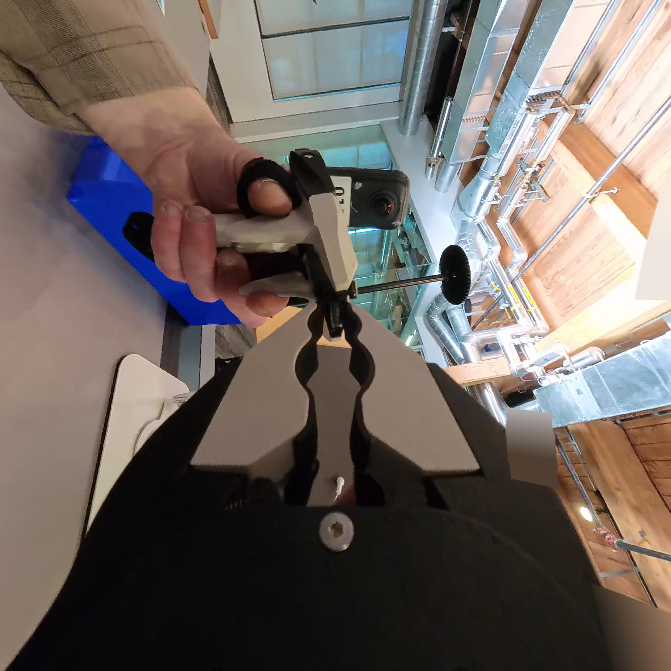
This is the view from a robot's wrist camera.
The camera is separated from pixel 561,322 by 3.06 metres.
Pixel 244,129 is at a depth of 4.47 metres.
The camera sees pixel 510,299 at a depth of 2.84 metres.
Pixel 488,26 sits 2.43 metres from the camera.
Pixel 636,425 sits 2.46 metres from the camera.
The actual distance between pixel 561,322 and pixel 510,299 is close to 0.73 metres.
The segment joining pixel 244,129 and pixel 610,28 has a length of 4.29 metres.
